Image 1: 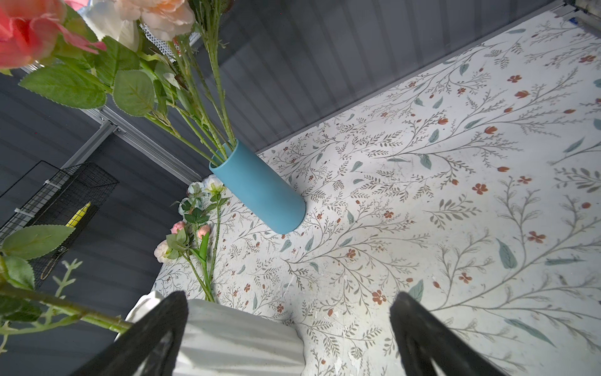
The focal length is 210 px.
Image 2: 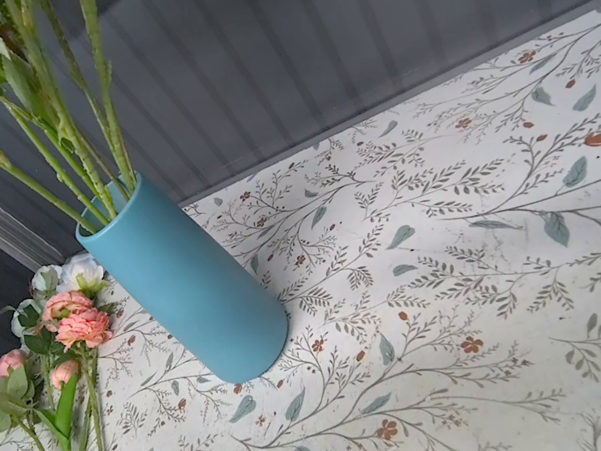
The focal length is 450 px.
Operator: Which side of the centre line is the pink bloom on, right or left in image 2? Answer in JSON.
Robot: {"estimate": "left"}
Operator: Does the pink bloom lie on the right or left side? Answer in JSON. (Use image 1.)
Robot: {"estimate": "left"}
